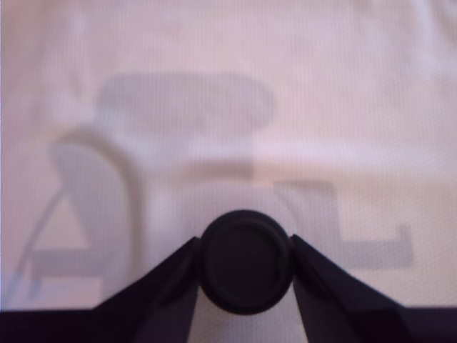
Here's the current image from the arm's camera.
Question: check: width of the capsule near 246,261 < 1 centimetre? (Y/N)
Answer: N

